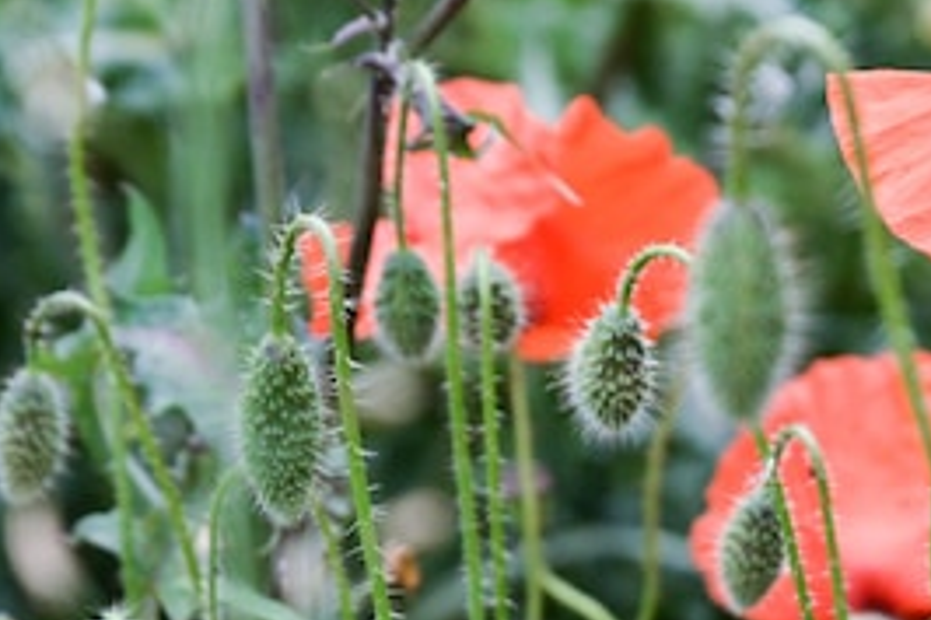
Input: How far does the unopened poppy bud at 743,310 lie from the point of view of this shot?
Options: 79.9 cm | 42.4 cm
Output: 42.4 cm
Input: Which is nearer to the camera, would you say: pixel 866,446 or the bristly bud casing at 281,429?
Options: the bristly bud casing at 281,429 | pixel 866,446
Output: the bristly bud casing at 281,429
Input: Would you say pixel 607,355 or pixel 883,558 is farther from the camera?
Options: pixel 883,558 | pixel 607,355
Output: pixel 883,558
